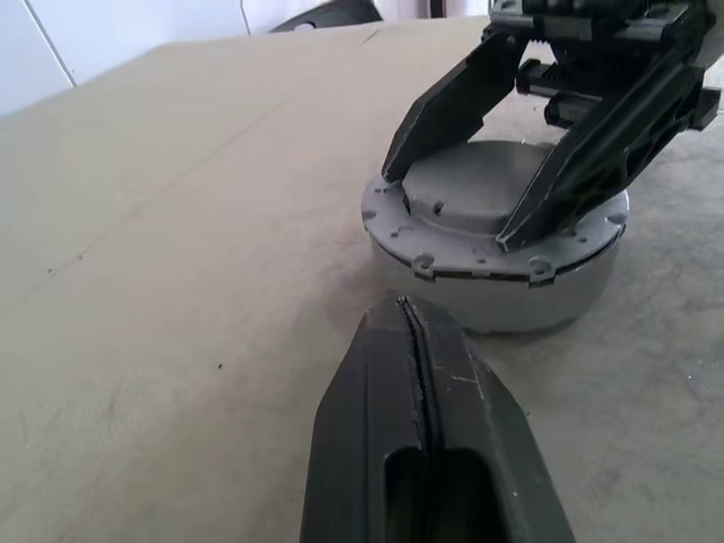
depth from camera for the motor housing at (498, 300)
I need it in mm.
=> 134
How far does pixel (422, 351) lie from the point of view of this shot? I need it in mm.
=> 71
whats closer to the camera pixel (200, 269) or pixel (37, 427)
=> pixel (37, 427)
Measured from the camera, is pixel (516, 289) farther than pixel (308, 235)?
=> no
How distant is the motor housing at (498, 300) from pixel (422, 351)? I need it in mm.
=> 70
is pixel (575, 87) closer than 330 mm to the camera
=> yes
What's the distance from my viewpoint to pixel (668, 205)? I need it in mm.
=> 190
